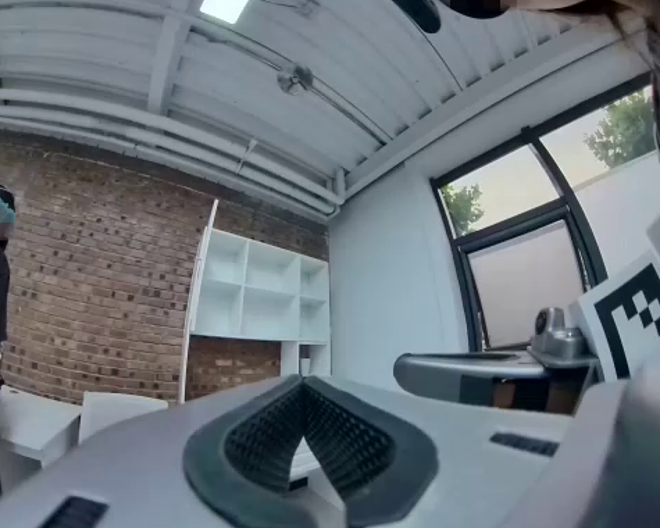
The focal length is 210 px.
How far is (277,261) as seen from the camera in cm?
168.7

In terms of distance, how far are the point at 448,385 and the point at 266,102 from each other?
6.481 ft

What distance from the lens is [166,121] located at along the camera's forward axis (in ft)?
3.340

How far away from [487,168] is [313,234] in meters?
1.823

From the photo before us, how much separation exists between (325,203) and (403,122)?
3.445 feet

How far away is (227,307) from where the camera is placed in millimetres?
1333

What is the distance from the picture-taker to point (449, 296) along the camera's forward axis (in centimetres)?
130.8

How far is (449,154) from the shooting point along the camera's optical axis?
167.5cm

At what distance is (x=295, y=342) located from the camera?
1.381 metres

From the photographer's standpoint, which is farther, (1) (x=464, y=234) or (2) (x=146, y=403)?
(1) (x=464, y=234)

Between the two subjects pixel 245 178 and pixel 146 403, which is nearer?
pixel 146 403

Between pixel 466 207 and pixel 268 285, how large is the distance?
182.6cm

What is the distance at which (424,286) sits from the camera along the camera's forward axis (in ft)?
4.828

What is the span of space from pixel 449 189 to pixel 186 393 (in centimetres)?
270.6

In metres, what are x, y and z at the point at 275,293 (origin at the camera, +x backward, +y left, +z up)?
(-1.444, 0.384, -0.212)

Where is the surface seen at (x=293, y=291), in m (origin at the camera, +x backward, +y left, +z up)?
(-1.521, 0.265, -0.200)

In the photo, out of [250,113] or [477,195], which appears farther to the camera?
[477,195]

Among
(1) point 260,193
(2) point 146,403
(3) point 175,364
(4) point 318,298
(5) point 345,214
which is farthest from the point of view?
(5) point 345,214

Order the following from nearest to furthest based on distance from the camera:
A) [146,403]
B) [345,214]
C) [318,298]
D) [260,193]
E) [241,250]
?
1. [146,403]
2. [241,250]
3. [318,298]
4. [260,193]
5. [345,214]

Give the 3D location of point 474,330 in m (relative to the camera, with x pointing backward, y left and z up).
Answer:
(-1.324, -1.035, -0.450)

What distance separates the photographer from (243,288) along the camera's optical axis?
1223 mm

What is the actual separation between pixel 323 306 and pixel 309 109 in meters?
1.642

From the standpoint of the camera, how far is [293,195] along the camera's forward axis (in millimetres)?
1878
